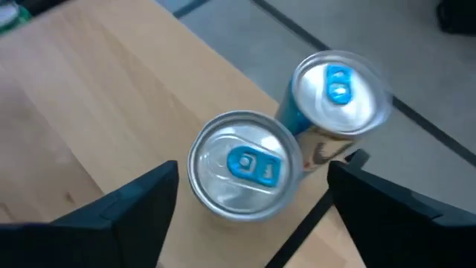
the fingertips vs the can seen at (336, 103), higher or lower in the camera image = Lower.
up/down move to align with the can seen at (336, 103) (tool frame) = Up 0.026 m.
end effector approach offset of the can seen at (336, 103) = 0.026 m.
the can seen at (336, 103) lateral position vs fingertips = Right 0.041 m.
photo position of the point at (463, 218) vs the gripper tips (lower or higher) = Lower.
